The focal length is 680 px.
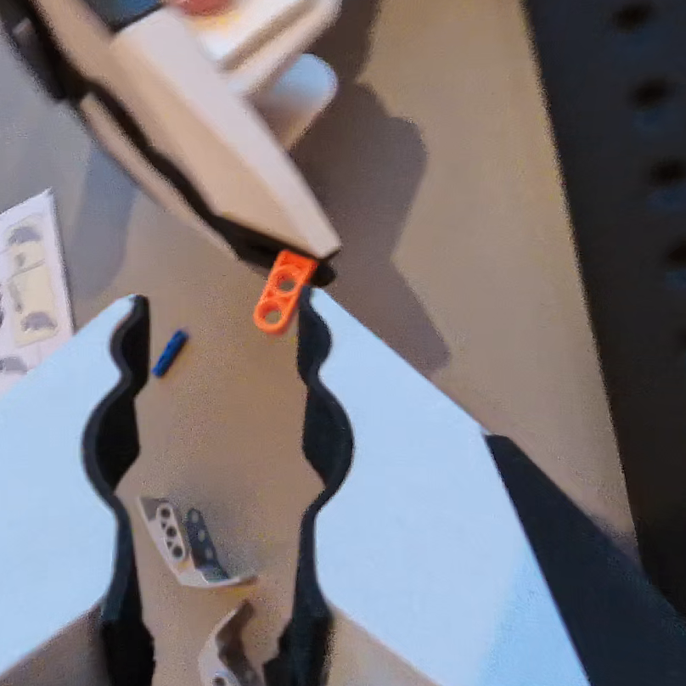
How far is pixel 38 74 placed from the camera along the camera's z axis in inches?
8.12

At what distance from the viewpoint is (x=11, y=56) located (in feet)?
1.08

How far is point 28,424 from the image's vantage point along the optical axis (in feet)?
0.30

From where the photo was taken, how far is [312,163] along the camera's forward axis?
26.3cm

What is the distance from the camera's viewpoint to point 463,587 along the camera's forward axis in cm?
7.6

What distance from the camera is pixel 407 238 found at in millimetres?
248

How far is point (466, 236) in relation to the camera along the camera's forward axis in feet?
0.79

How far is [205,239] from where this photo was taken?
0.929ft
